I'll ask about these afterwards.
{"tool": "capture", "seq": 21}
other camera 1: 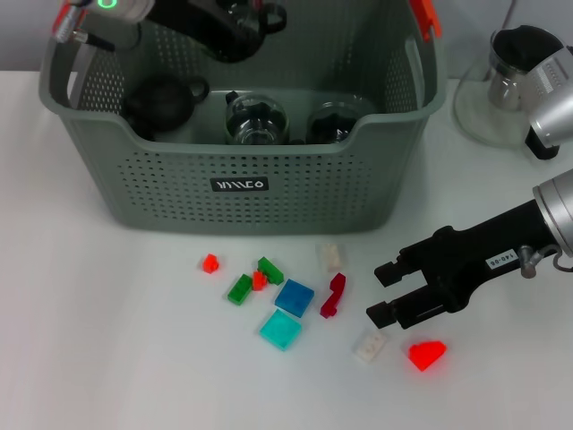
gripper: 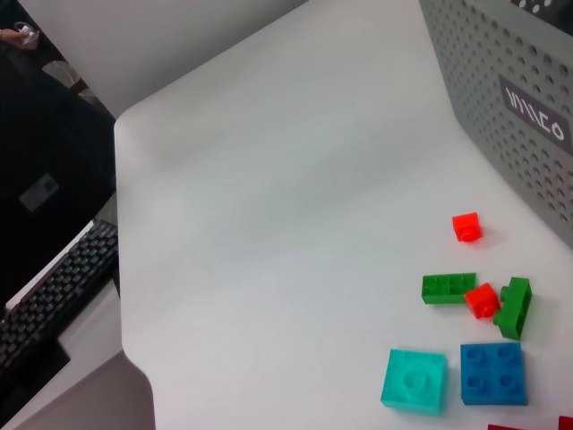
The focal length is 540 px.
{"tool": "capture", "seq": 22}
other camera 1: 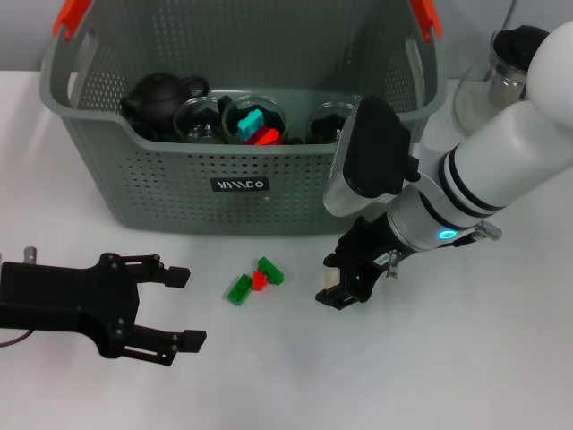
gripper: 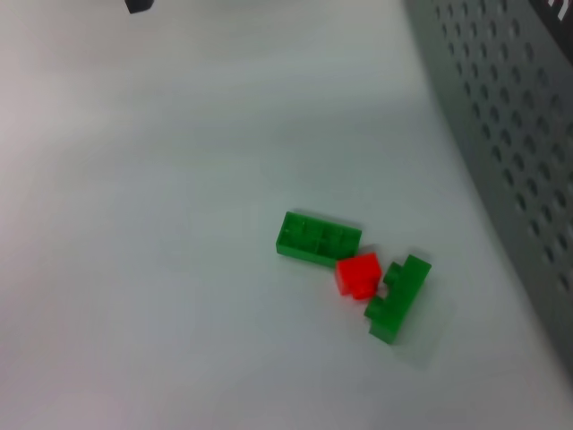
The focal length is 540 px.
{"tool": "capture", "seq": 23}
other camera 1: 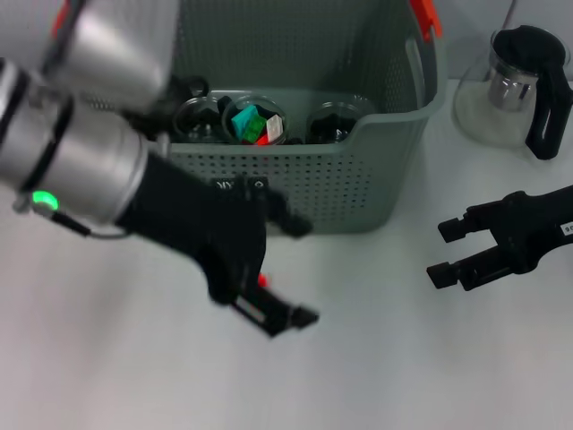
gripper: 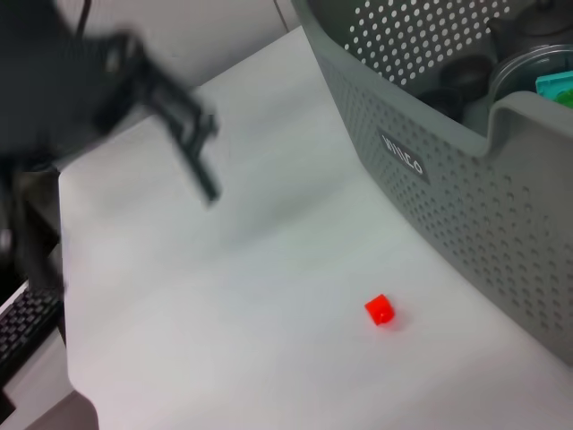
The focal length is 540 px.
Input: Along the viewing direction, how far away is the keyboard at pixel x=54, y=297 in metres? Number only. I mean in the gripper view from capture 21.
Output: 0.824
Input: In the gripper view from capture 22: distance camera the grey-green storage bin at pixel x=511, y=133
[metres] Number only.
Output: 0.180
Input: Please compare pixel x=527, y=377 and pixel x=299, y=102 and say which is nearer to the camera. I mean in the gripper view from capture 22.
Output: pixel x=527, y=377
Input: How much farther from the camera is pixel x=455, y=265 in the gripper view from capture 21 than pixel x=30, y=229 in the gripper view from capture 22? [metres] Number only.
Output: 0.119
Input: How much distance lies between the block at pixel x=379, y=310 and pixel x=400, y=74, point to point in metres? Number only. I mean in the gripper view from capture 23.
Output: 0.235
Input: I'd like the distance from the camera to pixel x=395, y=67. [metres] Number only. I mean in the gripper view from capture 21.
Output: 0.524
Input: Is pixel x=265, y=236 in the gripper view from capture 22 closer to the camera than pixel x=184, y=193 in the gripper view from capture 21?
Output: yes
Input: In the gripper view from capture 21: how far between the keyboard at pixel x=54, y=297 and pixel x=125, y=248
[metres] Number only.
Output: 0.368
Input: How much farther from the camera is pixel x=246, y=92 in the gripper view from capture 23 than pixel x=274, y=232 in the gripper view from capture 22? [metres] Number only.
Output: 0.465
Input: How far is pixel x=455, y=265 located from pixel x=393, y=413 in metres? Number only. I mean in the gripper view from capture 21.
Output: 0.103
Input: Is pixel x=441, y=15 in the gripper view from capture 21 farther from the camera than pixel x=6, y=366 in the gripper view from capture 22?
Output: yes
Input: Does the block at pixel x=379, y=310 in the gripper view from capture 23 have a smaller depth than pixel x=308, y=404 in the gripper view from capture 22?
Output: no
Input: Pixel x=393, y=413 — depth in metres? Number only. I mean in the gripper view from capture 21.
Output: 0.304
